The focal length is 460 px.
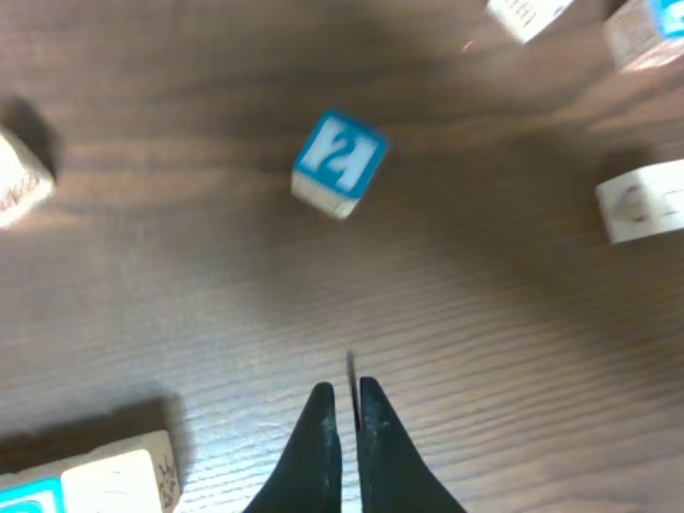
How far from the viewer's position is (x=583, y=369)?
220mm

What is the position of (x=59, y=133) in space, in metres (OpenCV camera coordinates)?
(-0.127, -0.055, 0.204)

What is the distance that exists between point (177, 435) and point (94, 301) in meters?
0.067

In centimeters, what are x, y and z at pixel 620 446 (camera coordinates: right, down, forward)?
(13.1, 8.9, 21.8)

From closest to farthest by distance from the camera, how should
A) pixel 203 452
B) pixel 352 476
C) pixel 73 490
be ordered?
1. pixel 352 476
2. pixel 73 490
3. pixel 203 452

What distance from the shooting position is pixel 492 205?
0.741 ft

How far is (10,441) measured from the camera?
0.184 metres

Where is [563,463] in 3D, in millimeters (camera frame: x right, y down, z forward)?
(102, 95, 213)

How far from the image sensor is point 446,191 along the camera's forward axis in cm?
22.4

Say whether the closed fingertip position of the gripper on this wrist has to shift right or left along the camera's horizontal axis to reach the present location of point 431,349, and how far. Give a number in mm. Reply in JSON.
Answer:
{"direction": "right", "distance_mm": 42}

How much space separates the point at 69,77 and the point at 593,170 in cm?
25.8

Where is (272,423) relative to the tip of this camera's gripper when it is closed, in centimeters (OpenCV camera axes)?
(-2.8, 3.8, 10.3)

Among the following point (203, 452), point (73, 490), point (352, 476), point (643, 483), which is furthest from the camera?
point (643, 483)

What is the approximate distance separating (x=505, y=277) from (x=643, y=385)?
0.085 m

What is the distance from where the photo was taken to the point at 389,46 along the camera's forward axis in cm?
23.1

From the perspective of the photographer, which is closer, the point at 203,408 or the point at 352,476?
the point at 352,476

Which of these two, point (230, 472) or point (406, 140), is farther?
point (406, 140)

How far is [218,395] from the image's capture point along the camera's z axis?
0.647ft

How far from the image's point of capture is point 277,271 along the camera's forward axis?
0.682 ft

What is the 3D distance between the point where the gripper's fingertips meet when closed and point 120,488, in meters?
0.111

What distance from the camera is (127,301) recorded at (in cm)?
19.8

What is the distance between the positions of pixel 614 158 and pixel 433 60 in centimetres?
10.6

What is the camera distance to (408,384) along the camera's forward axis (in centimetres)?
20.8

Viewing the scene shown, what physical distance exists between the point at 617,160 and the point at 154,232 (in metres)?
0.231

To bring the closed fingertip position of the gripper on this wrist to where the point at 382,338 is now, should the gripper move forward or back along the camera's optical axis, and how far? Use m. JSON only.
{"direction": "forward", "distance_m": 0.115}

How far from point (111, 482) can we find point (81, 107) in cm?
15.9

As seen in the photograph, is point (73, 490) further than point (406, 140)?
No
